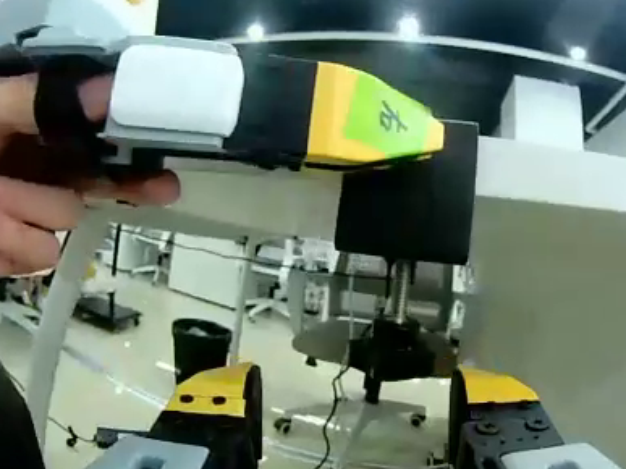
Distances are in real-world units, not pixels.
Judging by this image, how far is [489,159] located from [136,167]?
0.430ft

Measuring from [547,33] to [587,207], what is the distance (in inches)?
134.67

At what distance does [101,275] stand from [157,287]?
4.400 feet

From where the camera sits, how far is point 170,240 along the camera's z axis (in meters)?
3.189

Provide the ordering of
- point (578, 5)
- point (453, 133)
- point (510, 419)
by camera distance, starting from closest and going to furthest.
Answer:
1. point (510, 419)
2. point (453, 133)
3. point (578, 5)

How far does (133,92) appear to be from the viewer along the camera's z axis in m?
0.068

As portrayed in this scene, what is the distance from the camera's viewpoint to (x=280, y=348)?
2120 millimetres

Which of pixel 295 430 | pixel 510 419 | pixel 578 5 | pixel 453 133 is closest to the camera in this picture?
pixel 510 419

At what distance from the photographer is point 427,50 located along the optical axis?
9.587ft

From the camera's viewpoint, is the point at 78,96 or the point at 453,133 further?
the point at 453,133

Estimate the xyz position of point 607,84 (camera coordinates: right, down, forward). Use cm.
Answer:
(313.6, -157.5, 238.1)

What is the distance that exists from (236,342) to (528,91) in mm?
3291

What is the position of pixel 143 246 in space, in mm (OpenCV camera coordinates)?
(-1868, 165, 3415)

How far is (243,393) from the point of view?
0.290 feet

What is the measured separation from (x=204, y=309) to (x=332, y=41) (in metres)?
2.865

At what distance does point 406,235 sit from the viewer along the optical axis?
4.61 inches

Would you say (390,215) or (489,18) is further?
(489,18)

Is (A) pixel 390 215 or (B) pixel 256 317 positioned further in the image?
(B) pixel 256 317

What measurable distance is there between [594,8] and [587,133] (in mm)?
2214

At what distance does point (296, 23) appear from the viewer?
9.845 ft

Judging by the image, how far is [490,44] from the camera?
2.476 meters

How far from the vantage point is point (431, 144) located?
101 mm

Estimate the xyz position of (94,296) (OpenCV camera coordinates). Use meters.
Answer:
(-1.515, 0.454, 1.976)
